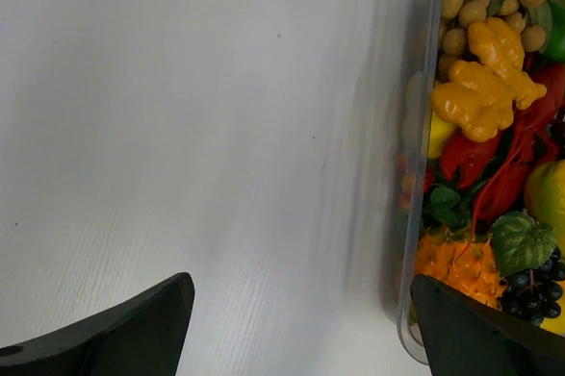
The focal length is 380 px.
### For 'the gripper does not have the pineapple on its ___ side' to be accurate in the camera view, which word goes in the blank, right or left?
left

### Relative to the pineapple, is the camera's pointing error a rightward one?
no

